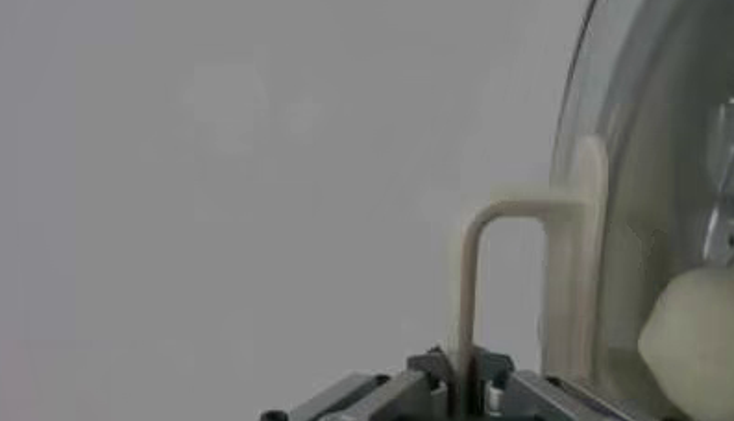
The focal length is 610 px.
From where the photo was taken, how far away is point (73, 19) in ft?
1.641

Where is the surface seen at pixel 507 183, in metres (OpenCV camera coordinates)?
(0.117, -0.022, 0.497)

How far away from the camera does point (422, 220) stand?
1.657 ft

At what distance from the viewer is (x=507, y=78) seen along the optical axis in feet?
1.598

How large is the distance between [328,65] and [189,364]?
275 millimetres

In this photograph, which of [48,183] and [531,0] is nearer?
[531,0]

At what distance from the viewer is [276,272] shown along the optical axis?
1.690ft

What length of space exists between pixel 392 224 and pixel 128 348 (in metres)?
0.244

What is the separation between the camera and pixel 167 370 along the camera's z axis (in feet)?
1.745

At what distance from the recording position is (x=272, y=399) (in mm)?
531

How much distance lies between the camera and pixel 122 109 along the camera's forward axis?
50.5 centimetres

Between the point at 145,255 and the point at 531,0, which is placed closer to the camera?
the point at 531,0

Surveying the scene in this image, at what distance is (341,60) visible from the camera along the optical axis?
1.611 ft

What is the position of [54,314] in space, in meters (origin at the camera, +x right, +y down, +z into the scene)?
(-0.257, 0.086, 0.532)

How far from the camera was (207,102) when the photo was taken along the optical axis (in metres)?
0.500

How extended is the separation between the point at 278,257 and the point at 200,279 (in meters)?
0.067

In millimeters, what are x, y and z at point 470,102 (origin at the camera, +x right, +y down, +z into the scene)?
(85, -88, 491)

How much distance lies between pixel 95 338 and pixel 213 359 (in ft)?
0.324

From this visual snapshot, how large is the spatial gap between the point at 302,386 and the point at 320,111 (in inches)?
9.18

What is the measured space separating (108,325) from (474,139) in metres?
0.341
